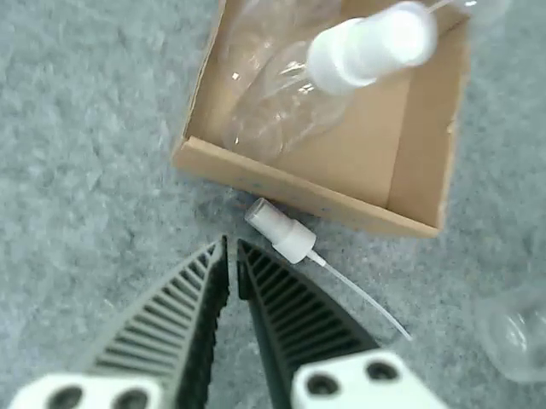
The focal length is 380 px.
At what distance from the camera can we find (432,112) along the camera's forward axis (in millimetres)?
244

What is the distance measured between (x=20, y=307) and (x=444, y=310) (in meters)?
0.248

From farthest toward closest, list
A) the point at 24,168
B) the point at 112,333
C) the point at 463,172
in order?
the point at 463,172
the point at 24,168
the point at 112,333

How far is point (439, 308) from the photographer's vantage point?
0.832 feet

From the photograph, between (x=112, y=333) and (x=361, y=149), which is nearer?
(x=112, y=333)

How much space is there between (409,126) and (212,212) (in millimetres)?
143

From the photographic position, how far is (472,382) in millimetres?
255

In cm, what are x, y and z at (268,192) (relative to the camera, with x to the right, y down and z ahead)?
(-0.2, -0.9, 21.3)

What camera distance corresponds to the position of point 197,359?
92mm

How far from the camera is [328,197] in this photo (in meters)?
0.188

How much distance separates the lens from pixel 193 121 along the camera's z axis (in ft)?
0.671

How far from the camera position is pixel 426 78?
0.854ft

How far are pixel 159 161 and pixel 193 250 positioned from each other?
0.054m

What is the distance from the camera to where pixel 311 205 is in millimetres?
216

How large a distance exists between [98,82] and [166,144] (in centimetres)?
4.9

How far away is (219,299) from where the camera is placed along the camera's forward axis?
0.394 feet

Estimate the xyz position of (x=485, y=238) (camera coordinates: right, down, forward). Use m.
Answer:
(0.150, 0.021, 0.271)

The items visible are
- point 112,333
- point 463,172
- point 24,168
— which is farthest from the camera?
point 463,172

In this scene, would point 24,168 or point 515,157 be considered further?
point 515,157

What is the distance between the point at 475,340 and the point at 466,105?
0.538 ft

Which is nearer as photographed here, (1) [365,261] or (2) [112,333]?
(2) [112,333]

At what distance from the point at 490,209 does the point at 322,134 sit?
0.449ft

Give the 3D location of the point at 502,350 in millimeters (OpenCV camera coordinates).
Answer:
(158, 97, 263)
